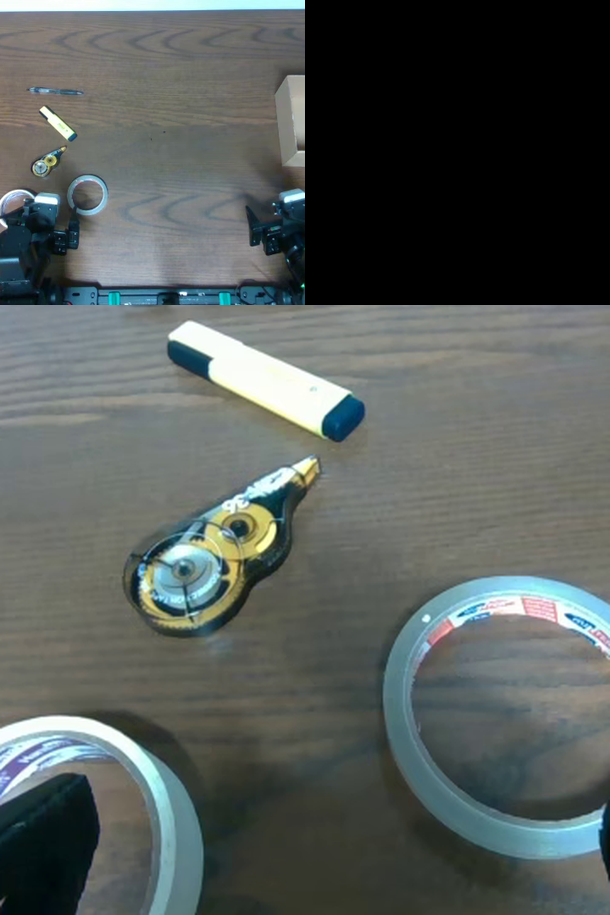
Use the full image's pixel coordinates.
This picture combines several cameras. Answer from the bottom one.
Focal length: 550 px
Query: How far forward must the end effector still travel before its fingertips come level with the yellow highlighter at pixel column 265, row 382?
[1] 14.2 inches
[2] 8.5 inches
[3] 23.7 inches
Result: 2
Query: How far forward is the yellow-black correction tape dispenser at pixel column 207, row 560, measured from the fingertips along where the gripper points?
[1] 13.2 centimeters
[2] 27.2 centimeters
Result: 1
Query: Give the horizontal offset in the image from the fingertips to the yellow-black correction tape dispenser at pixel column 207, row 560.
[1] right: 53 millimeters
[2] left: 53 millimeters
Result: 2
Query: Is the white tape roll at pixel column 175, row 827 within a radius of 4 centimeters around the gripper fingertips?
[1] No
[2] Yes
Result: 1
